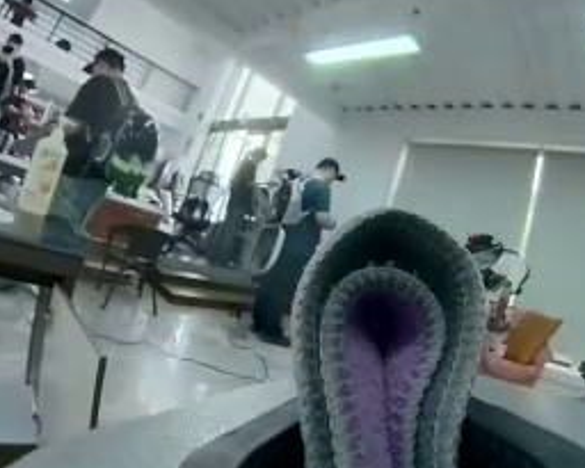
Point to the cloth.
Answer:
(396, 412)

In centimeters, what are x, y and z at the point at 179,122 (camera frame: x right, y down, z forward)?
(-243.1, -228.1, 709.7)

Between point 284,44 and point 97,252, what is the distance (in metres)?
2.86

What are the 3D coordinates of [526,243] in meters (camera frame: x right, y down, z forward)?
(2.389, 0.146, 3.047)

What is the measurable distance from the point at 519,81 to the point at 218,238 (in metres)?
3.92

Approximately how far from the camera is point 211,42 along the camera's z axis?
3569mm

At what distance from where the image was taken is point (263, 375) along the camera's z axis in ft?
7.55

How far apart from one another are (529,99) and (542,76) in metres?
0.48

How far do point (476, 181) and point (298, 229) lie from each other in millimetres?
2227

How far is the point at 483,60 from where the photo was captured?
2.54m

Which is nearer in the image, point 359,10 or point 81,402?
point 81,402

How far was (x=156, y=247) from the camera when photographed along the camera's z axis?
2756mm

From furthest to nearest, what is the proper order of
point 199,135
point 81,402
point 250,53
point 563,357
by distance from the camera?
point 199,135 > point 250,53 > point 563,357 > point 81,402

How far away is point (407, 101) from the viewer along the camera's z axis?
3.96 metres

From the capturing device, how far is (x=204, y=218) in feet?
16.13

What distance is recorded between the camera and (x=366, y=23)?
8.836 ft

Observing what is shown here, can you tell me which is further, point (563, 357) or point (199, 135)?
point (199, 135)

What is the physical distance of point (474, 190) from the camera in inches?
139.13
